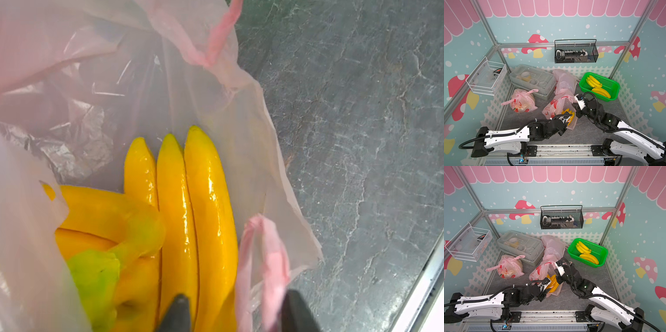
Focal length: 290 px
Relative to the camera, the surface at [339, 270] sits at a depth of 27.8 centimeters.
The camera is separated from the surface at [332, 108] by 35.4 centimeters.
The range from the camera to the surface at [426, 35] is 39.1 centimeters.
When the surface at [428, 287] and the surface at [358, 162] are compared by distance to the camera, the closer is the surface at [428, 287].
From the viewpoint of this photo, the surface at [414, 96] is 35.2 centimeters away.
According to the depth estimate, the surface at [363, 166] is 31.9 centimeters from the camera.
